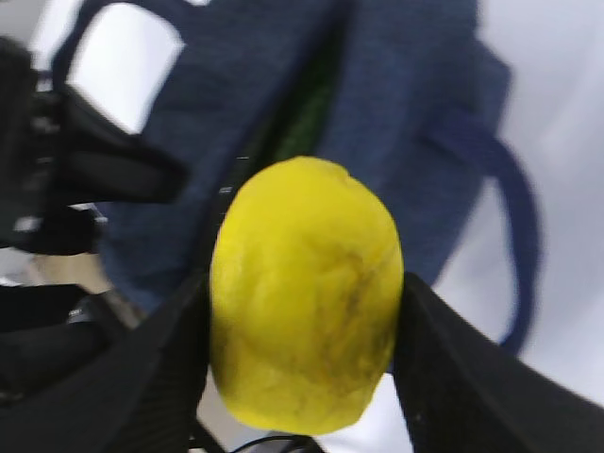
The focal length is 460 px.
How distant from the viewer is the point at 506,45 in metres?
0.33

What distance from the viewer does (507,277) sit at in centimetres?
32.8

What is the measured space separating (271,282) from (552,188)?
27.8cm

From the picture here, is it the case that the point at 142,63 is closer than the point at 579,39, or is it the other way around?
the point at 579,39

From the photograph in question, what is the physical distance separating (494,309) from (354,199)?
0.27 meters

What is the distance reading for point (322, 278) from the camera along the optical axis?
9.8cm

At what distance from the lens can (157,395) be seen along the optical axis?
0.08m

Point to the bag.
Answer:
[397,112]

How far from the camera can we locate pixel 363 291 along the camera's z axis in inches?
3.98

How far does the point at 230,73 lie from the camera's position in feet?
0.84

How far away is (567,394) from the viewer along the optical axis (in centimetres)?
7.0

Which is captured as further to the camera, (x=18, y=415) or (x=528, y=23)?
(x=528, y=23)

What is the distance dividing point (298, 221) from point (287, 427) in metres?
0.05

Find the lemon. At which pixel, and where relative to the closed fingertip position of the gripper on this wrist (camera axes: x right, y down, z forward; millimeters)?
(304, 322), offset (1, -1, -22)

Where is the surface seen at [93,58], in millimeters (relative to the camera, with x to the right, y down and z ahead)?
(-253, -181, 563)

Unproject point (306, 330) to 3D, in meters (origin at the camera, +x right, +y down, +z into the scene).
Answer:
(0.000, 0.026, 0.099)

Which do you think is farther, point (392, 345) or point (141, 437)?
point (392, 345)

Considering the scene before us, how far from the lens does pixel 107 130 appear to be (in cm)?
24.8

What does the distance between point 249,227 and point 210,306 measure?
2.2 cm
